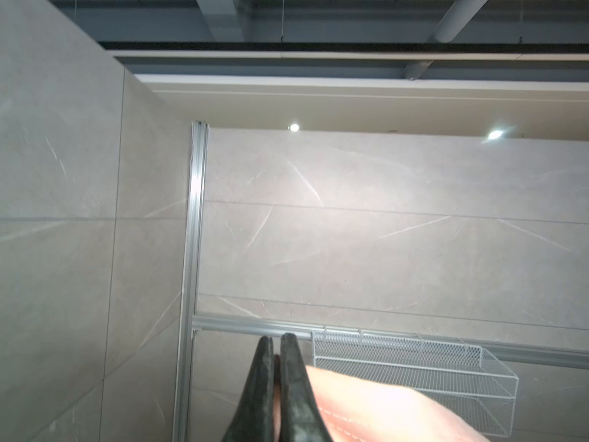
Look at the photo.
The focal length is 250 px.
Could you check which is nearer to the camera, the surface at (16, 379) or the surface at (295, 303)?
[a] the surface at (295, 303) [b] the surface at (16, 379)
[b]
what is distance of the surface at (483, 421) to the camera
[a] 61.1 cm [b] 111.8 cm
[a]
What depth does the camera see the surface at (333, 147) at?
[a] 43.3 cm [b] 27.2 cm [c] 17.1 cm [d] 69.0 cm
[d]
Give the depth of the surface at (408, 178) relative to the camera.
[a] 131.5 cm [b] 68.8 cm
[b]
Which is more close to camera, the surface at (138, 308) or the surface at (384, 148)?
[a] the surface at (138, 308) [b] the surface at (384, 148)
[a]
